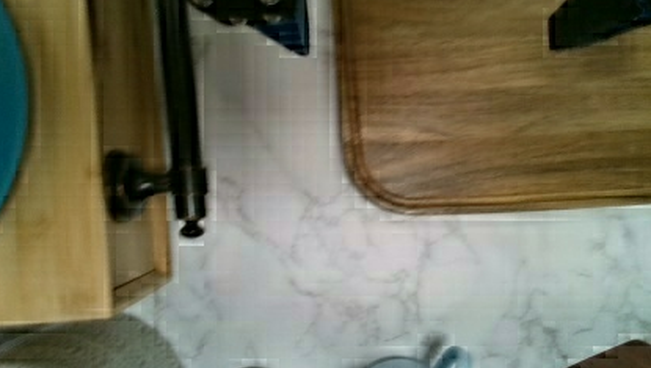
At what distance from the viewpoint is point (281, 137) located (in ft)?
1.391

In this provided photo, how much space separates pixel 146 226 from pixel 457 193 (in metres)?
0.254

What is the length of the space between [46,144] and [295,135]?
0.194m

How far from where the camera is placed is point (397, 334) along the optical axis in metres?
0.423

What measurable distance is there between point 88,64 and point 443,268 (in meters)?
0.314

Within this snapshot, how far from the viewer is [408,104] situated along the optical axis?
16.16 inches

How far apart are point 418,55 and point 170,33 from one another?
201mm

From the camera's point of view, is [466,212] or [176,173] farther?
[466,212]

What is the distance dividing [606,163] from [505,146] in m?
0.087

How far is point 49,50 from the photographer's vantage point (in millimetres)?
291

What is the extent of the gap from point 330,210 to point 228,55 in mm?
163

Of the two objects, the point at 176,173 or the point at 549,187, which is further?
the point at 549,187

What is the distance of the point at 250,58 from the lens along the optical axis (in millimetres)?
425

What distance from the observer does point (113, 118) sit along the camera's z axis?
33.4cm

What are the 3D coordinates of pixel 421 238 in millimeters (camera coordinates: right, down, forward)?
(84, 48, 424)

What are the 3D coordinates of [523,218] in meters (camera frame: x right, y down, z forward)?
(0.174, 0.030, 0.425)

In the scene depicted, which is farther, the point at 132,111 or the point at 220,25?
the point at 220,25

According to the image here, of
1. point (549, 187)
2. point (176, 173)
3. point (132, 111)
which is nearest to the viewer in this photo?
point (176, 173)

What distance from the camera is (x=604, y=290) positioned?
426mm

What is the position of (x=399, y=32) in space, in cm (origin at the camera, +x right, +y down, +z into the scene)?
(6.3, -13.0, 41.1)

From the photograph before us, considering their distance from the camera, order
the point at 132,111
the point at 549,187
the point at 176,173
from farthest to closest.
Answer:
the point at 549,187 → the point at 132,111 → the point at 176,173

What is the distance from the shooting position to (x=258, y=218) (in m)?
0.423

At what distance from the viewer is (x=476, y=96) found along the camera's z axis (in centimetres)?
41.0
